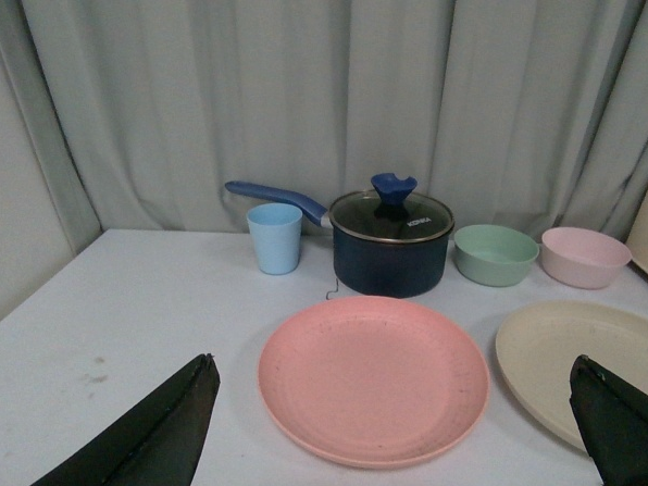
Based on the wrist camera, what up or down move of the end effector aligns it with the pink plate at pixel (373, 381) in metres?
down 0.25
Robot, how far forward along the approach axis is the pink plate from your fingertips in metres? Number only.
0.25
